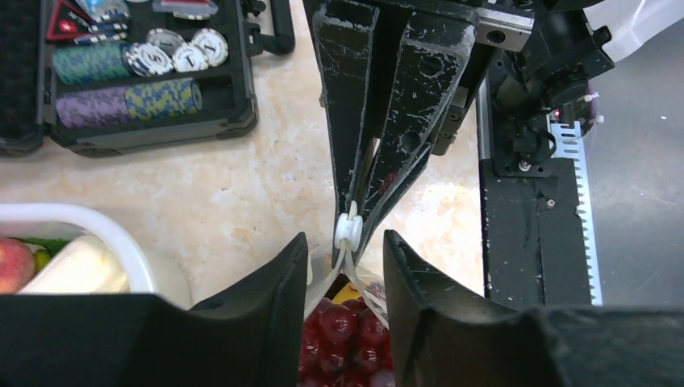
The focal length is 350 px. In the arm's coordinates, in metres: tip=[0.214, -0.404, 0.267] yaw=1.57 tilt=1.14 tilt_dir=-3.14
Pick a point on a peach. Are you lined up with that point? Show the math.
Peach: at (18, 264)
Where the gripper would land if lowered vertically: (347, 242)
Offset right in the picture ≈ -0.277 m
Offset up in the picture ≈ -0.002 m
Picture right, in the arm's axes = (cos(yaw), sin(yaw)) = (cos(1.57), sin(1.57)) = (0.001, 1.000)
Picture up, in the arm's axes = (-sin(yaw), cos(yaw)) = (-1.000, 0.001)
Move = offset right · picture right + offset up · picture up = -0.277 · (0.001, 1.000) + (-0.002) · (-1.000, 0.001) = (0.002, -0.277) m
New position = tip + move = (0.214, -0.404) + (0.002, -0.277) = (0.216, -0.681) m
Length of the move = √(0.002² + (-0.277)²) = 0.277 m
Lined up (within 0.02 m)? 0.277 ≥ 0.02, so no
